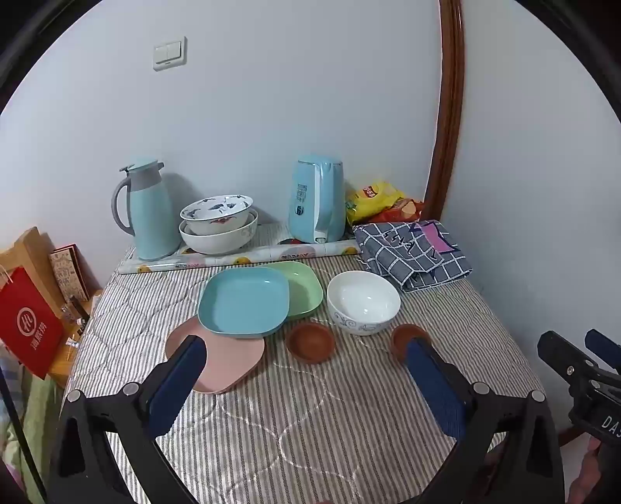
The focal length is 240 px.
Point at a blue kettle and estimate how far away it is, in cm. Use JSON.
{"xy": [318, 198], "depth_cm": 50.7}
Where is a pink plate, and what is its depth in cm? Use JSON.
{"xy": [231, 358], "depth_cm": 33.0}
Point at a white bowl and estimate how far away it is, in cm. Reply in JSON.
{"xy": [363, 301], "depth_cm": 41.9}
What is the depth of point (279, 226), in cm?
66.5
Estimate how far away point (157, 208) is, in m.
0.469
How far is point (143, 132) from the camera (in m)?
0.444
